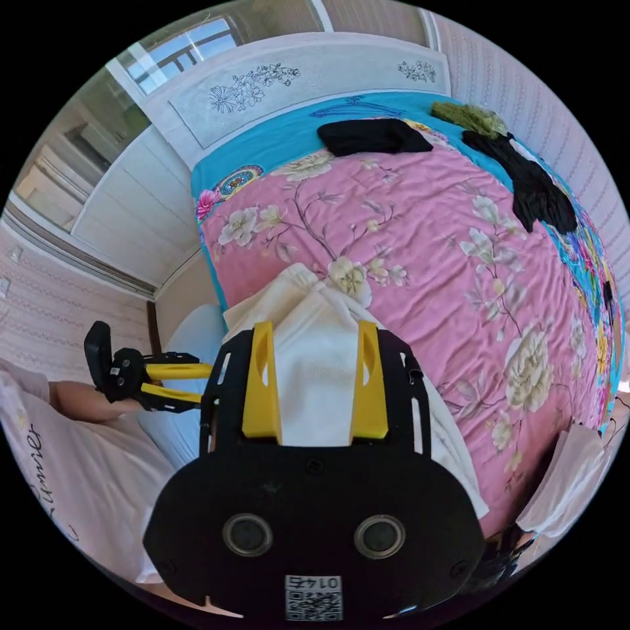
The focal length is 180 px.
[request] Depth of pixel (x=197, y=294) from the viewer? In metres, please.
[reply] 1.076 m.
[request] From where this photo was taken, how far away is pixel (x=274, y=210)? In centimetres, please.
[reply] 35.5 cm.
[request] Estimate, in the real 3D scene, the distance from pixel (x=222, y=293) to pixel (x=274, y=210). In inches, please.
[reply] 8.4 in.
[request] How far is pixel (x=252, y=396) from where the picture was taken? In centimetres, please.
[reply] 7.0 cm.
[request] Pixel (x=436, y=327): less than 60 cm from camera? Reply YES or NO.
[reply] YES.
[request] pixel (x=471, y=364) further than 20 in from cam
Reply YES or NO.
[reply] NO.
